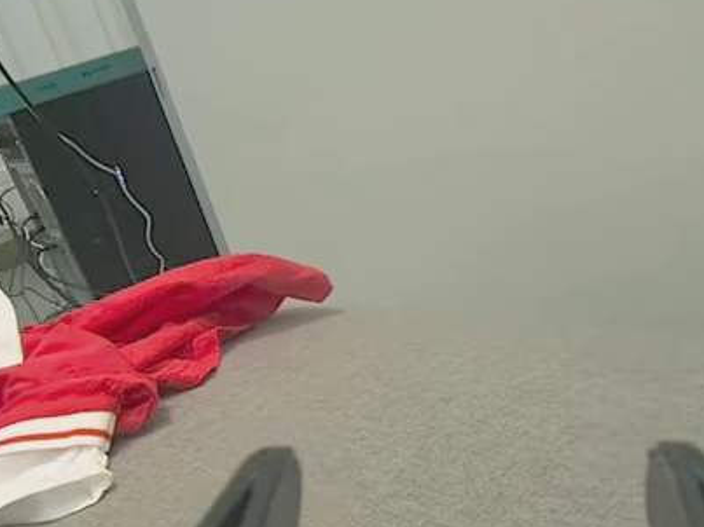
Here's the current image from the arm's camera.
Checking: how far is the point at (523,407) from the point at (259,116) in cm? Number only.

69.6

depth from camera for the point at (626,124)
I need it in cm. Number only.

68.3

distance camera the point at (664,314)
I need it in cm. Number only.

72.0

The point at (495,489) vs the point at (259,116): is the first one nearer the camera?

yes

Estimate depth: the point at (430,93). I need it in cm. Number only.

81.2

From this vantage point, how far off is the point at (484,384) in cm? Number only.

38.6

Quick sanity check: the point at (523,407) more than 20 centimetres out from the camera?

yes

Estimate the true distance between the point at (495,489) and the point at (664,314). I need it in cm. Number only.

48.0

